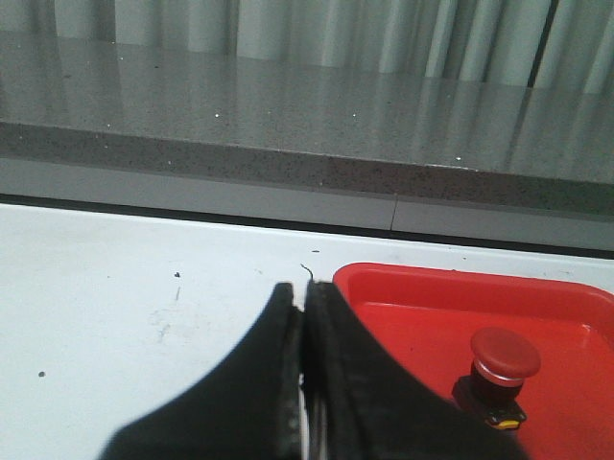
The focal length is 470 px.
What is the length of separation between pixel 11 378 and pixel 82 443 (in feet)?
0.27

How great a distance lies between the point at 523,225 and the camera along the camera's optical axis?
1.795ft

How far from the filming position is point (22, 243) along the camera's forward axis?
1.528 feet

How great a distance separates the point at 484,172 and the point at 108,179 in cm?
41.6

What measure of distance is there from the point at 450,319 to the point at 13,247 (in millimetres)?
417

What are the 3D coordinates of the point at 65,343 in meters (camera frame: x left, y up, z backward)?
(0.179, -0.100, -0.351)

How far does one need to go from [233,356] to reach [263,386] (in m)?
0.01

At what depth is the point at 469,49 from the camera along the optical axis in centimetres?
111.2

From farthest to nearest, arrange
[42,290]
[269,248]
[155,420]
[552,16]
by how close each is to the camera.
[552,16] > [269,248] > [42,290] > [155,420]

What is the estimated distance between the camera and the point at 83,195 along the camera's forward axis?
21.43 inches

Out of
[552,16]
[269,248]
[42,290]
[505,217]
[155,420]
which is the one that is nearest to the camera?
[155,420]

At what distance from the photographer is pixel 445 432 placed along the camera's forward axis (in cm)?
6.1

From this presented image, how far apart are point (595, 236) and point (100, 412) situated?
53.8 cm

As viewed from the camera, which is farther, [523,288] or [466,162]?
[466,162]

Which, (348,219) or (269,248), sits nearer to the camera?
(269,248)

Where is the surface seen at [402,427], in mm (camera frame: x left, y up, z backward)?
(-12, -29, -62)

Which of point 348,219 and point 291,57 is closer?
point 348,219

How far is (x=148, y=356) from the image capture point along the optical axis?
34.7cm

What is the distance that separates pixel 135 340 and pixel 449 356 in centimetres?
24.4

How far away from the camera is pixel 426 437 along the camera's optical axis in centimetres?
6.0

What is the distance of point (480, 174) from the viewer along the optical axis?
20.25 inches

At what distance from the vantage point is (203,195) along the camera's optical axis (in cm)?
54.0

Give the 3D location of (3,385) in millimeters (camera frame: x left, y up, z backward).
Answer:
(200, -116, -310)
